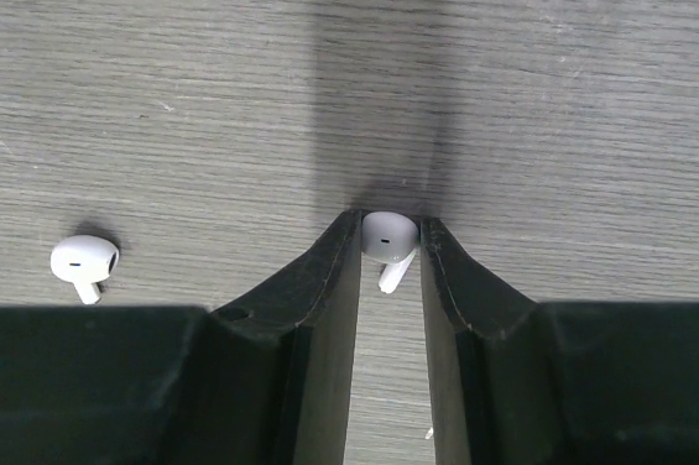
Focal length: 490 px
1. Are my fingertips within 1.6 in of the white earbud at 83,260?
no
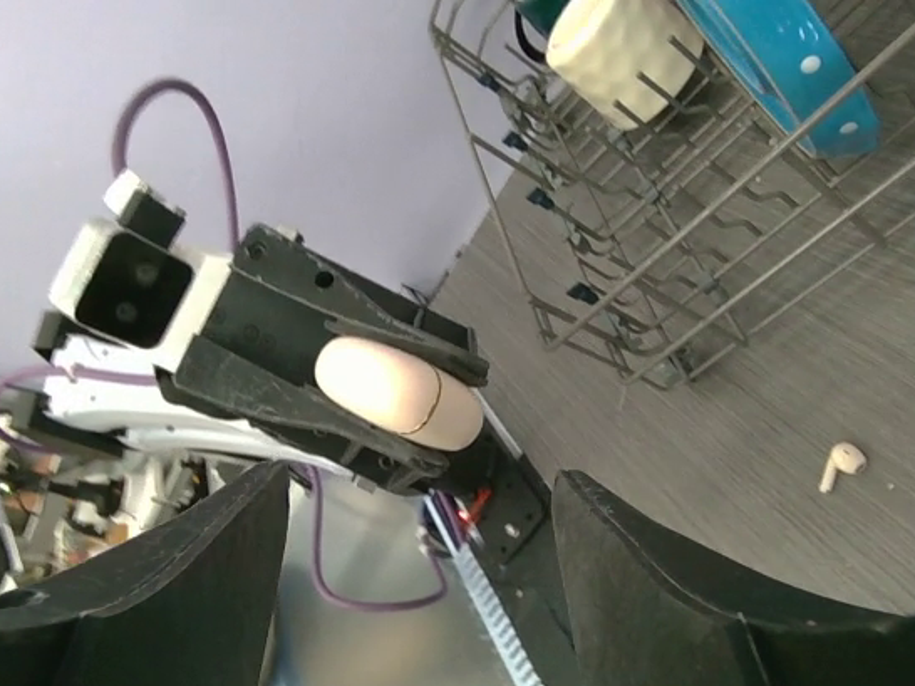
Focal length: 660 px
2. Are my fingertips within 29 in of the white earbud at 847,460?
yes
